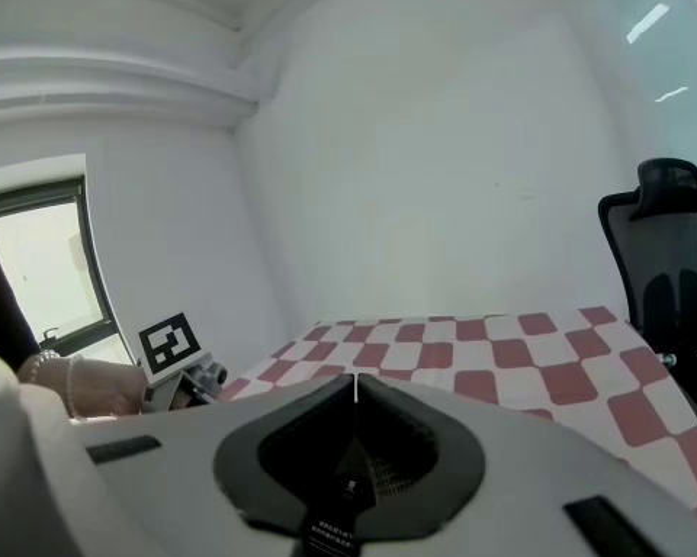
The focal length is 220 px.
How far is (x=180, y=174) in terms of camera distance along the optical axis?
44.92 inches

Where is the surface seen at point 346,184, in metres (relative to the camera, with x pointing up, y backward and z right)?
(0.514, -1.139, -0.013)

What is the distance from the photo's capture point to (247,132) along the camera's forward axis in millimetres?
1352

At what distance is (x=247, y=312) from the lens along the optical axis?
59.91 inches

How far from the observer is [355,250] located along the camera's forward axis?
1248 millimetres

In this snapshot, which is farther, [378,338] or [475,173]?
[475,173]

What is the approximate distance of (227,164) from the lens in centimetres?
140.9

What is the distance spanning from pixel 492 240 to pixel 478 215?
0.434ft

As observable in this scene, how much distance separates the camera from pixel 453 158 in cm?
84.4

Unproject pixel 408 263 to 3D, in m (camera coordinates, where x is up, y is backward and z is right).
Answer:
(0.078, -1.118, 0.315)

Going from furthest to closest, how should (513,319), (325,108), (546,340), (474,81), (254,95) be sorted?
1. (254,95)
2. (325,108)
3. (474,81)
4. (513,319)
5. (546,340)

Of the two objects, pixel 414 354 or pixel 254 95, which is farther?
pixel 254 95

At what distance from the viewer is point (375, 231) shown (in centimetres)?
115.0

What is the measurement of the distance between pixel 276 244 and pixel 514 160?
59.31 inches

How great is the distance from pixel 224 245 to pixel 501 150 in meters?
1.700

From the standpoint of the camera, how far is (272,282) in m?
1.712

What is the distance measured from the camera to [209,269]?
1.321 metres

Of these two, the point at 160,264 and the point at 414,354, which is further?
the point at 160,264

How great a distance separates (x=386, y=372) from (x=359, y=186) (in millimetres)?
976

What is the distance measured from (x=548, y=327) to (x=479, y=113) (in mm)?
912

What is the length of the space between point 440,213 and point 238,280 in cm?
137.2

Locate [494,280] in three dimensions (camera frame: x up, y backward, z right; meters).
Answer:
(-0.018, -0.932, 0.696)

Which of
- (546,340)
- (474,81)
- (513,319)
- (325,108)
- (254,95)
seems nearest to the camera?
(546,340)
